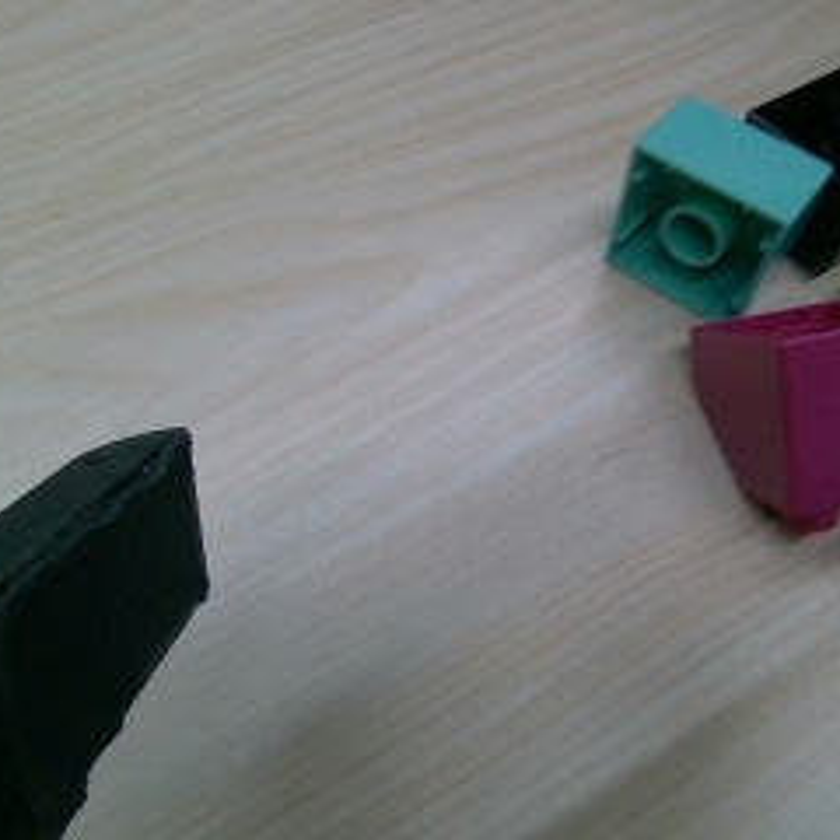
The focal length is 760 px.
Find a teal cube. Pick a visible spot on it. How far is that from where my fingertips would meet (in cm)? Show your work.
Where the fingertips would meet: at (561, 463), depth ≈ 11.2 cm
Teal cube: at (722, 187), depth ≈ 13.2 cm
Ahead = object depth - fingertip depth = 13.2 - 11.2 = 2.0 cm
Right of the fingertips ≈ 3.0 cm
Down from the fingertips ≈ -4.7 cm
Distance = sqrt(ahead^2 + right^2 + down^2) = sqrt(2.0^2 + 3.0^2 + (-4.7)^2) = 5.9 cm
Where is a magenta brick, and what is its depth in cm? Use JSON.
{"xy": [824, 376], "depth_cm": 11.7}
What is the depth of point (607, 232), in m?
0.17
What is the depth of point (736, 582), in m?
0.13
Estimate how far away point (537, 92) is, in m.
0.19
